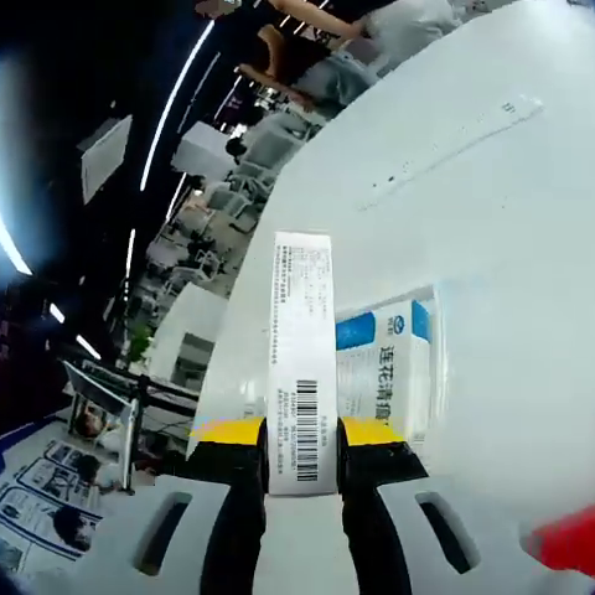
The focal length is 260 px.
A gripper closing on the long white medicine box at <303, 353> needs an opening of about 0.028 m.
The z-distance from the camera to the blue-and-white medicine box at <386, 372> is 0.170 m.
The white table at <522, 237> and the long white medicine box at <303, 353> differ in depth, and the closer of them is the long white medicine box.
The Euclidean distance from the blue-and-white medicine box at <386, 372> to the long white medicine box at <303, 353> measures 0.087 m.
